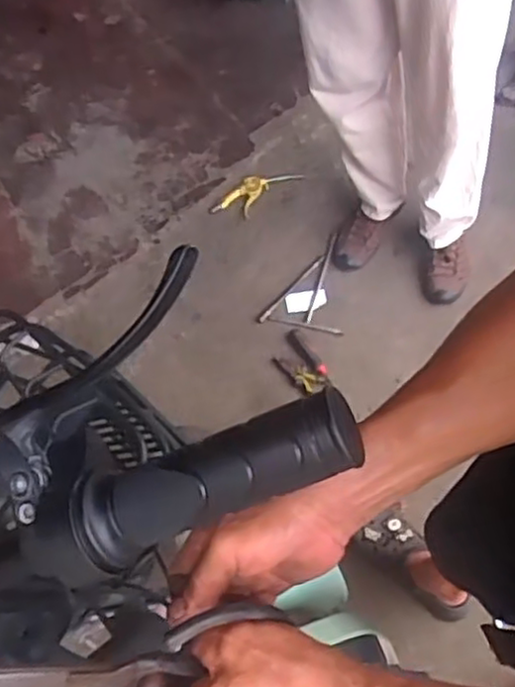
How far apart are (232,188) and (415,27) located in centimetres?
67.1

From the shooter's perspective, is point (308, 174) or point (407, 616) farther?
point (308, 174)

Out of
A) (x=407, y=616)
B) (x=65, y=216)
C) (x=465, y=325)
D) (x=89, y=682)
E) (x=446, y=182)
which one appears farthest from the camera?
(x=65, y=216)

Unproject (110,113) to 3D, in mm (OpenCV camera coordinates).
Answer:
(-387, -610, 1837)

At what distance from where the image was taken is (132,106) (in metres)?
1.84

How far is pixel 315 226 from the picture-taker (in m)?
1.62

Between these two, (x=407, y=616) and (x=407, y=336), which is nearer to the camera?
(x=407, y=616)

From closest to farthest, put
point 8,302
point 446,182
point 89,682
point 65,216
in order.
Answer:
1. point 89,682
2. point 446,182
3. point 8,302
4. point 65,216

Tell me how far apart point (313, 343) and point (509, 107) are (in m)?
0.82

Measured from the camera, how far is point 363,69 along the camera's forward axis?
1.23 metres

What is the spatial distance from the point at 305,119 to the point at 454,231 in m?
0.54

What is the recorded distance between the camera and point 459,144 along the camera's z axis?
1302 millimetres

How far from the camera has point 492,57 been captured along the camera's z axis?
45.67 inches

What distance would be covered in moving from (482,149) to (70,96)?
113.3 cm

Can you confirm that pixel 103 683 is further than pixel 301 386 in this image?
No

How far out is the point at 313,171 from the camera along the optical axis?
1.66 m

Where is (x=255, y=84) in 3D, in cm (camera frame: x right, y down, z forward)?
(-0.5, -68.3, 180.4)

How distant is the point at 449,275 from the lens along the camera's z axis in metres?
1.49

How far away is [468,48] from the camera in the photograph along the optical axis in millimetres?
1100

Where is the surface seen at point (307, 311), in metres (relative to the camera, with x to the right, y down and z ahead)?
(0.113, -0.072, 1.528)

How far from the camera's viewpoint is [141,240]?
63.52 inches

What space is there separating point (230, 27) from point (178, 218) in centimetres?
67.0

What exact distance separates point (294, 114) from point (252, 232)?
377 millimetres
